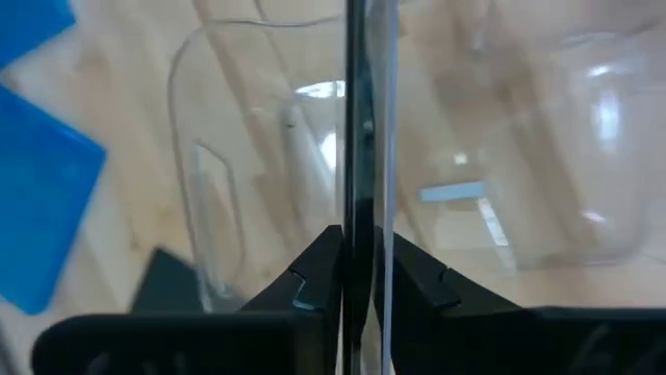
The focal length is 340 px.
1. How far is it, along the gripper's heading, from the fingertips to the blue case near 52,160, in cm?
~19 cm
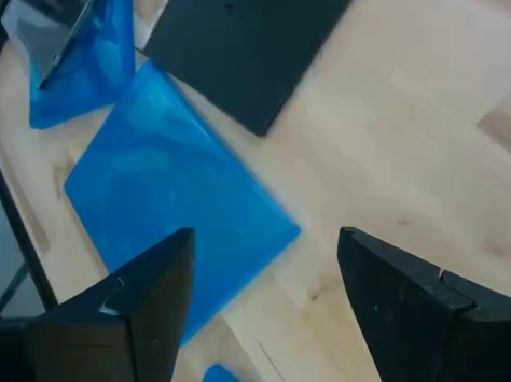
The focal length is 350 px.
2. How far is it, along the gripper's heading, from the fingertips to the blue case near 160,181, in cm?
~15 cm
